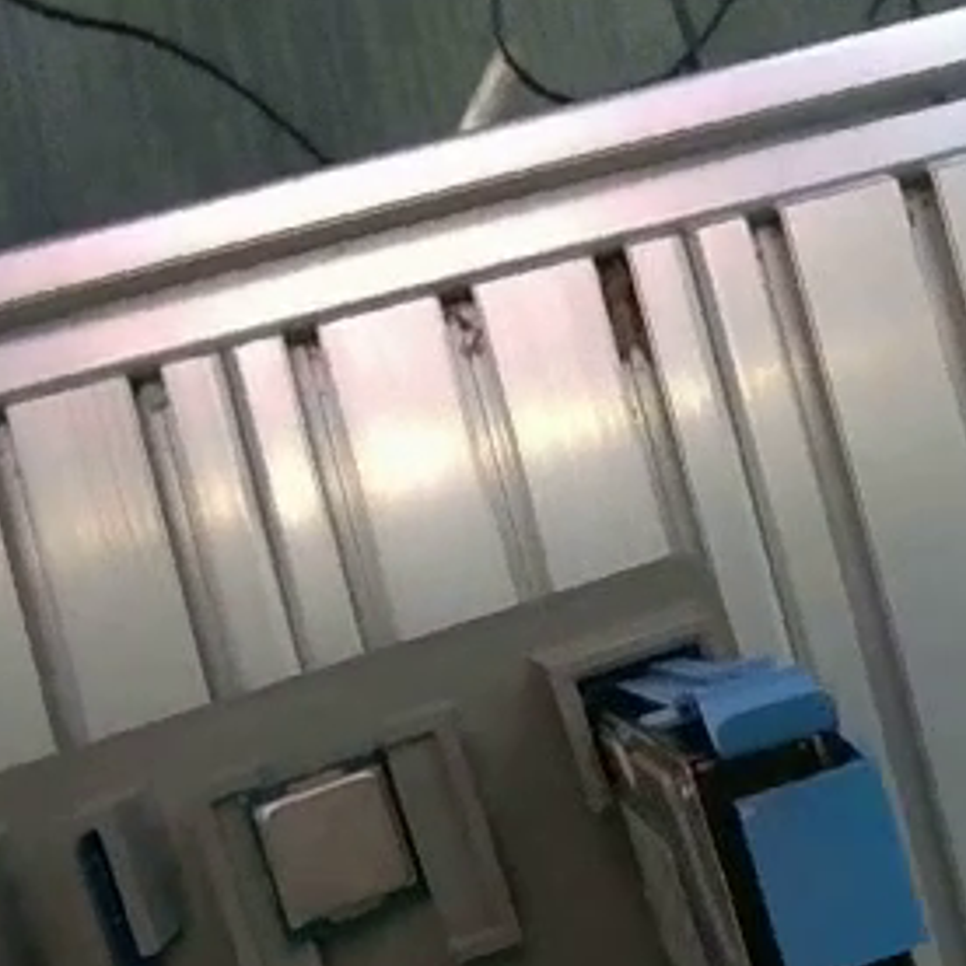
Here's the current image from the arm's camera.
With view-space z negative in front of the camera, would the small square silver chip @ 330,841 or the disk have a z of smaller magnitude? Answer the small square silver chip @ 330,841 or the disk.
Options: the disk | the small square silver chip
the disk
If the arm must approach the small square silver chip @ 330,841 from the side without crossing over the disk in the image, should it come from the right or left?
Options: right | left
left
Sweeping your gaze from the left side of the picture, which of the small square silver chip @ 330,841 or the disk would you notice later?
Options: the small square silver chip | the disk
the disk
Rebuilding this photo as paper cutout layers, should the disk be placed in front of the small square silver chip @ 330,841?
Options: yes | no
yes
